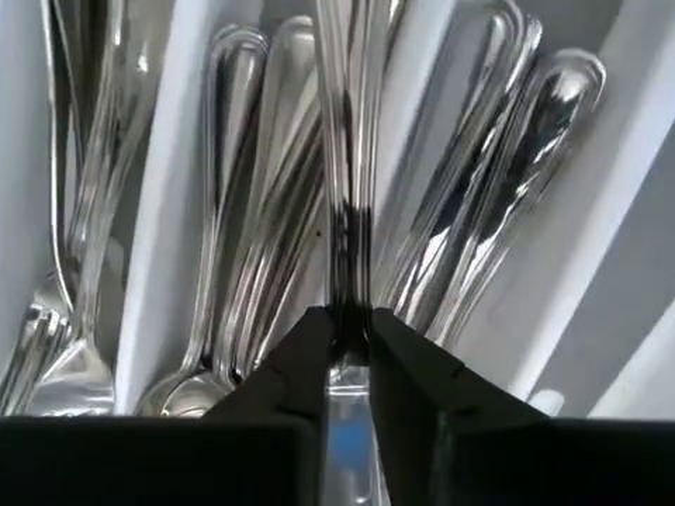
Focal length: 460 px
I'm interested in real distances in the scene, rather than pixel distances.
> how far apart the spot at column 658, row 234 and the spot at column 613, row 315
30 millimeters
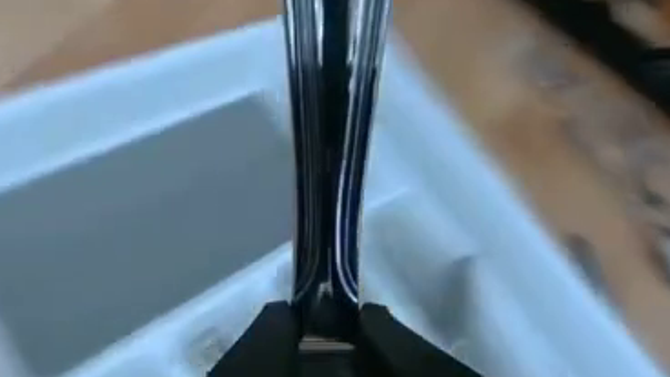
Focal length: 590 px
> how far apart the spot at column 55, row 79 and the spot at column 474, row 28
382 millimeters
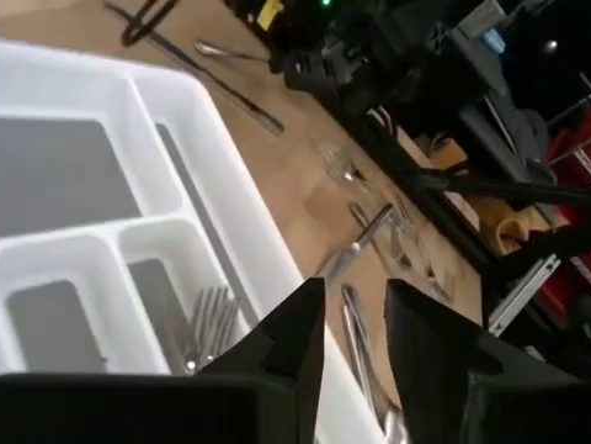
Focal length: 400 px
> how far apart the spot at column 273, row 283 and the spot at column 131, row 114
167 millimeters
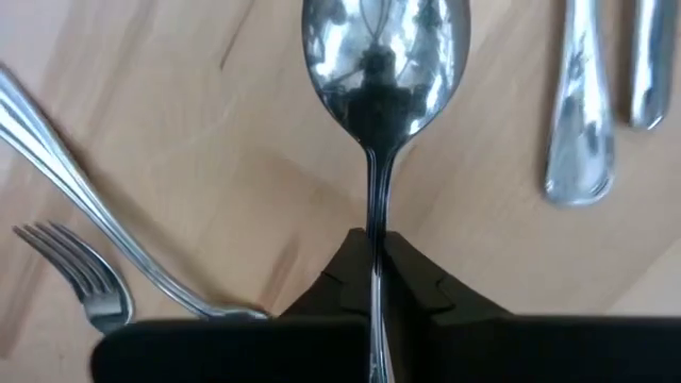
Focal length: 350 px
> how far apart the spot at column 200, row 169 and the spot at column 34, row 177
67 millimeters
